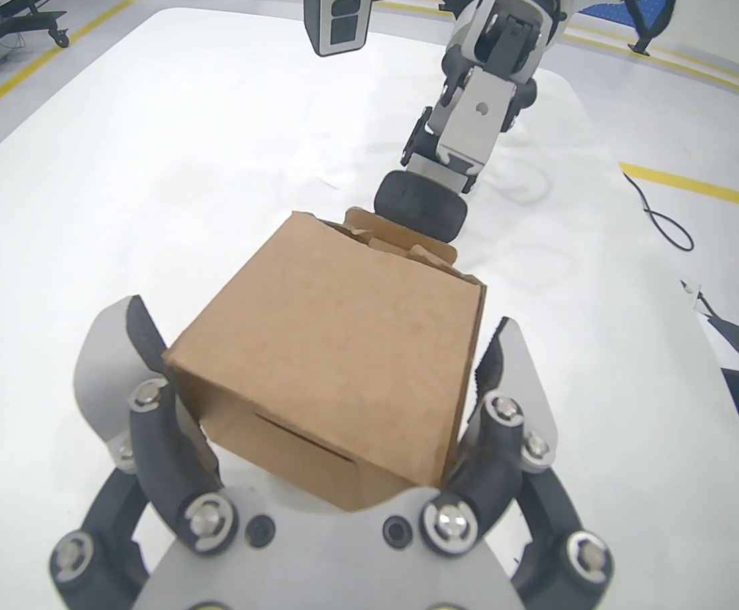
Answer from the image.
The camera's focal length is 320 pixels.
Under 70cm from the camera, the surface at (85, 34)? (yes/no)
no
Need depth of the carton at (353, 280) from the camera. Round it.
~11cm
Depth ordering question: the surface at (329, 441) in front of the surface at (201, 242) relative to the camera? (yes/no)
yes
Between the surface at (243, 299) and the surface at (112, 183), which is further from where the shot was taken?
the surface at (112, 183)
What is the distance between the camera and the surface at (605, 193)? Round it.
~32cm
What's the depth of the surface at (295, 410) in this frame? Round it.
~8cm
